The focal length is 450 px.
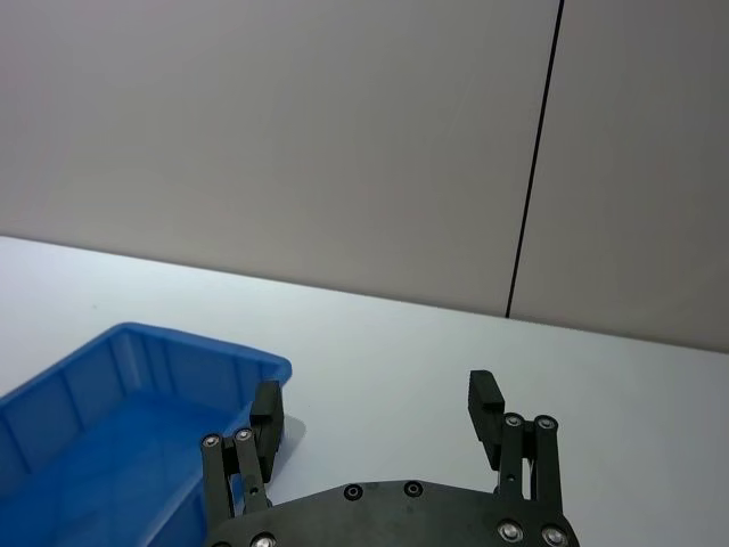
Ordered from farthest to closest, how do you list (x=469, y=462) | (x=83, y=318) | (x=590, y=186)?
(x=83, y=318)
(x=590, y=186)
(x=469, y=462)

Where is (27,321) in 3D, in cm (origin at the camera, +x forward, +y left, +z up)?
(53.0, 39.9, -5.7)

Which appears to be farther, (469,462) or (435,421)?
(435,421)

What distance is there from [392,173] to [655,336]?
0.358 metres

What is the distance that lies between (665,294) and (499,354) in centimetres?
19.7

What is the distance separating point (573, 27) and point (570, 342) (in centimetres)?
32.0

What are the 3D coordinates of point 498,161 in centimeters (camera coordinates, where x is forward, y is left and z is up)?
(48.2, -14.6, 12.1)

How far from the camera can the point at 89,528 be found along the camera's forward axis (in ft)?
0.985

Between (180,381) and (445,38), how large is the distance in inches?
16.44

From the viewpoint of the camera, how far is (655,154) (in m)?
0.434

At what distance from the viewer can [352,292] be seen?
608mm

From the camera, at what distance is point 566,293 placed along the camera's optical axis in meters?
0.522

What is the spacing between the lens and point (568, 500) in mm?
325

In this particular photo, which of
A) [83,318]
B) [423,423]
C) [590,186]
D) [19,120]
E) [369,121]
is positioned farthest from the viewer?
[19,120]

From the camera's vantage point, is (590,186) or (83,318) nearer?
(590,186)

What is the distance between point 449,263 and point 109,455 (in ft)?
1.302

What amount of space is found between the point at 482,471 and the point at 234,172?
0.454 metres

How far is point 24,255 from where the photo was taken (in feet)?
2.237

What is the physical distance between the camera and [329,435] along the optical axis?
380mm

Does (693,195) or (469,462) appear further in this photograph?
(693,195)

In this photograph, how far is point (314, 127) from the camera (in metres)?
0.528

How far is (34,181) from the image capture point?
692mm

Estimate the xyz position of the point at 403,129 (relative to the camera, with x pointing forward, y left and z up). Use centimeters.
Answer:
(49.8, -4.6, 16.1)
